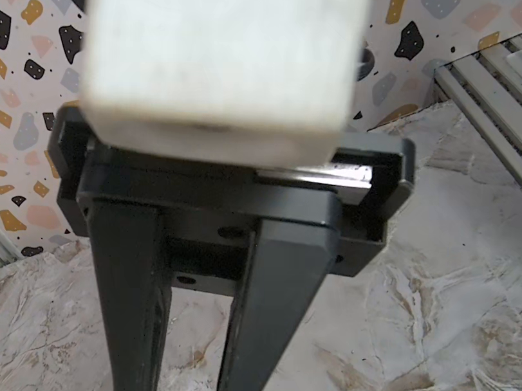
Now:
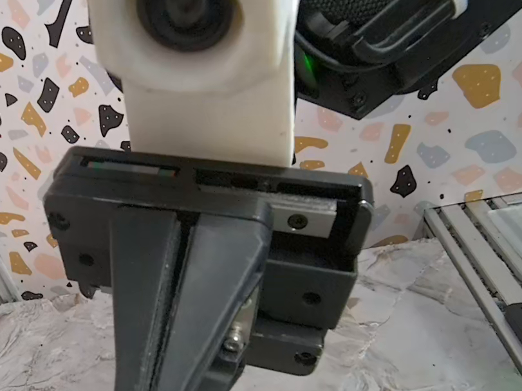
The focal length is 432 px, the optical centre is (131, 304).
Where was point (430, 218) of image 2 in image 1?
[442, 78]
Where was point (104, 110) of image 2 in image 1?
[65, 32]
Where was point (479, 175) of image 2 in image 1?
[494, 14]
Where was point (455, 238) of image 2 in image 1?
[472, 95]
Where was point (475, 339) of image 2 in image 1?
[506, 207]
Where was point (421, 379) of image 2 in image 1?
[452, 263]
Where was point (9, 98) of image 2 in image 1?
out of view
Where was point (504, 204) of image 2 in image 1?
out of view
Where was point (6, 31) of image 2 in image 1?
out of view
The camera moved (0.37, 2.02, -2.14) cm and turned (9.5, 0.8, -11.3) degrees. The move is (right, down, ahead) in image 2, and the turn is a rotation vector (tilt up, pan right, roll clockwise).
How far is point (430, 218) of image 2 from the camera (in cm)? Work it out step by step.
Match in image 1: (442, 78)
Lens distortion: small, but non-square pixels can throw off triangulation
Depth by eye ≈ 60.1 cm
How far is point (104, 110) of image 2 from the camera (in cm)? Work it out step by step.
Match in image 1: (65, 32)
Lens distortion: small, but non-square pixels can throw off triangulation
Depth by eye ≈ 63.7 cm
